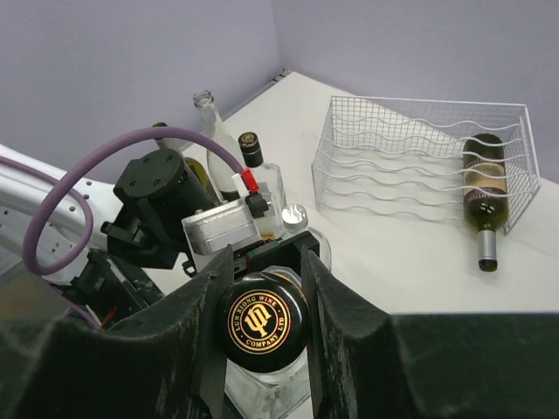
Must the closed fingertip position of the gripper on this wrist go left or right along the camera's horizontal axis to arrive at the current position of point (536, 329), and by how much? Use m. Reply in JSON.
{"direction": "right", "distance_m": 0.032}

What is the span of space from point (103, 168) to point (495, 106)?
35.05 inches

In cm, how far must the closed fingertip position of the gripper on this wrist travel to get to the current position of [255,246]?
12.8

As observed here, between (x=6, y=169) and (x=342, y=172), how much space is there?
617 mm

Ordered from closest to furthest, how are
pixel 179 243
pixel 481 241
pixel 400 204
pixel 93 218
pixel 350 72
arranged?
pixel 179 243, pixel 93 218, pixel 481 241, pixel 400 204, pixel 350 72

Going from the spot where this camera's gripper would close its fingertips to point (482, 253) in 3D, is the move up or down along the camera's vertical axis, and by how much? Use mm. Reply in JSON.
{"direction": "down", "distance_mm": 53}

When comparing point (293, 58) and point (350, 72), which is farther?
point (293, 58)

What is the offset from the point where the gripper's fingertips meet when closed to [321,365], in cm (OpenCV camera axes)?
(1.0, -0.5, -11.7)

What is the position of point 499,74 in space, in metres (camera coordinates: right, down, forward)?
(0.416, -0.262, 0.648)

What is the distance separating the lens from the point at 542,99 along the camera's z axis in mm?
623

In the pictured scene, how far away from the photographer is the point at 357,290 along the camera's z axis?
24.69 inches

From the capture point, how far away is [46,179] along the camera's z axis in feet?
1.147

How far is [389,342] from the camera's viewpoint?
3.3 centimetres

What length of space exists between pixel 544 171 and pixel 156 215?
0.781 meters

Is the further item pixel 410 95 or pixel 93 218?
pixel 410 95

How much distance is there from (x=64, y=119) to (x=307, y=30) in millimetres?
645

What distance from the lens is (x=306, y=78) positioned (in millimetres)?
1033

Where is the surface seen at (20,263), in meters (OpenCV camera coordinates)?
(-0.600, 0.119, 0.778)

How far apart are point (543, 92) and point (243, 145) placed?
558 millimetres

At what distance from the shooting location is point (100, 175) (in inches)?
33.32

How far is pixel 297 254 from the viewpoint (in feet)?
0.972

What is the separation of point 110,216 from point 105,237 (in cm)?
2.3

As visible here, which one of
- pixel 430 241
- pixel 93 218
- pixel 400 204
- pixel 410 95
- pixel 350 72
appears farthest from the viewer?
pixel 350 72

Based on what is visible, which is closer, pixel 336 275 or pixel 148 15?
pixel 336 275

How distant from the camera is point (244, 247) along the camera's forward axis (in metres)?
0.267

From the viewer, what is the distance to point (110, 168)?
33.72 inches

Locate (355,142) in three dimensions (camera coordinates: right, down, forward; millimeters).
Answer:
(179, -168, 839)
